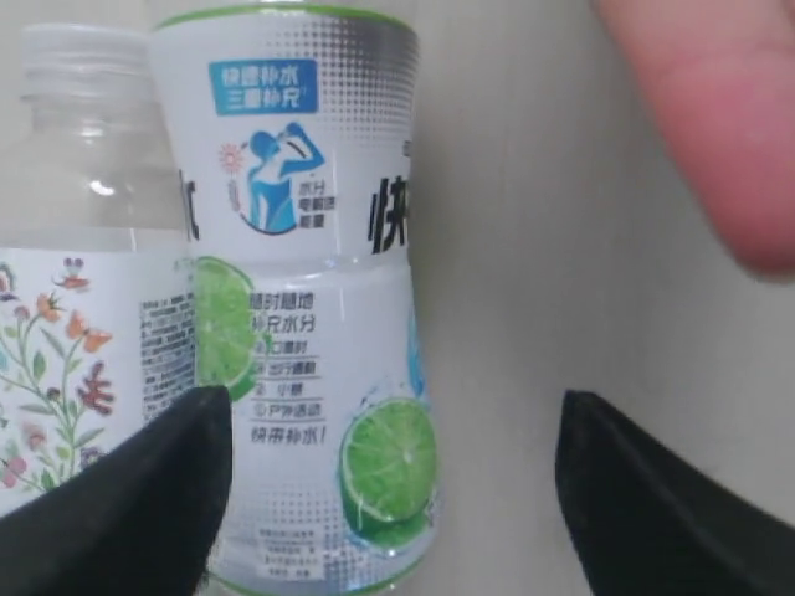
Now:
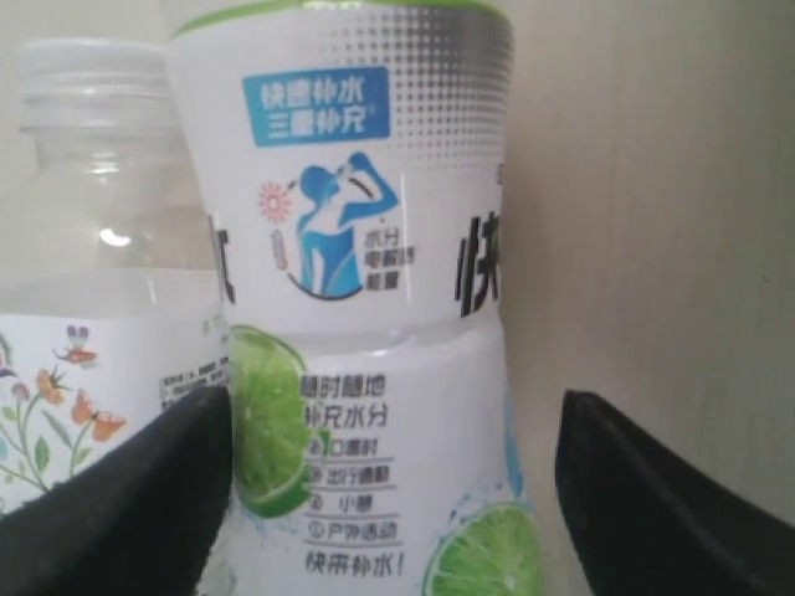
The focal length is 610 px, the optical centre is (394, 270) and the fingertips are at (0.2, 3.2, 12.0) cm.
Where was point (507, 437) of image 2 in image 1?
[410, 351]
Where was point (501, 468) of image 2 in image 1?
[404, 372]
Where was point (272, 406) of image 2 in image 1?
[227, 318]
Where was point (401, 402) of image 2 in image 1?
[326, 314]
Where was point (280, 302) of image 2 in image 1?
[234, 236]
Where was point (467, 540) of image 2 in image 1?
[374, 421]
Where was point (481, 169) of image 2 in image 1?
[389, 142]
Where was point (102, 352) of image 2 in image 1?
[93, 279]
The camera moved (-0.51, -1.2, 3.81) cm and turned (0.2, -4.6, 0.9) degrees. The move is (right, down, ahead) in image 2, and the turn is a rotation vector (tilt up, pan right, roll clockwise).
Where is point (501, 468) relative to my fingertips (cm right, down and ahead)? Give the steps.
Same point in image 1: (404, 372)
Lens distortion: small
Corrected for the turn = (404, 372) rotated by (-0.2, 4.6, -0.9) degrees = (455, 374)
Shift in y = 374 - 468 = -94 px
Pixels from centre = 374 - 270 = 104 px
Depth = (focal length * move down - pixels from centre * move ahead) / shift = (610 * (-1.2) - 104 * 3.81) / (-94) = (-732 - 396.24) / (-94) = -1128.24 / (-94) = 12.0 cm
Right of the camera = (x - centre x) * depth / focal length = (501 - 394) * 12.0 / 610 = 2.1 cm
Down from the camera = (y - centre y) * depth / focal length = (468 - 270) * 12.0 / 610 = 3.9 cm
Offset = (right, down, depth) - fingertips = (2.1, 3.9, 12.0) - (0.2, 3.2, 12.0) = (1.9, 0.7, 0.0) cm
Is that point where the fingertips would close? yes
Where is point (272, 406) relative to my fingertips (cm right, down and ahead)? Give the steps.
Same point in image 1: (227, 318)
Lens distortion: small
Corrected for the turn = (227, 318) rotated by (-0.2, 4.6, -0.9) degrees = (279, 321)
Shift in y = 321 - 406 = -85 px
Pixels from centre = 321 - 270 = 51 px
Depth = (focal length * move down - pixels from centre * move ahead) / shift = (610 * (-1.2) - 51 * 3.81) / (-85) = (-732 - 194.31) / (-85) = -926.31 / (-85) = 10.9 cm
Right of the camera = (x - centre x) * depth / focal length = (272 - 394) * 10.9 / 610 = -2.2 cm
Down from the camera = (y - centre y) * depth / focal length = (406 - 270) * 10.9 / 610 = 2.4 cm
Offset = (right, down, depth) - fingertips = (-2.2, 2.4, 10.9) - (0.2, 3.2, 12.0) = (-2.4, -0.8, -1.1) cm
Is that point where the fingertips would close? maybe
